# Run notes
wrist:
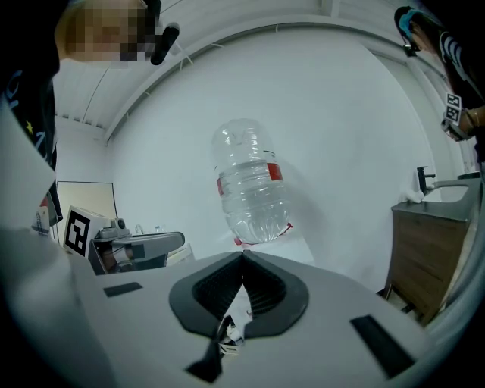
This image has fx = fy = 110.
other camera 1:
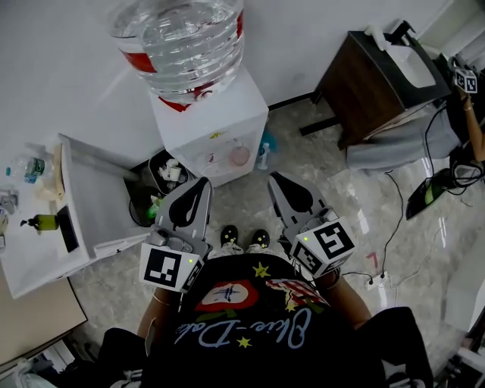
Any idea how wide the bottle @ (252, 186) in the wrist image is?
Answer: approx. 21.3 cm
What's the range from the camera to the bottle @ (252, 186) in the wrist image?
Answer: approx. 33.4 cm
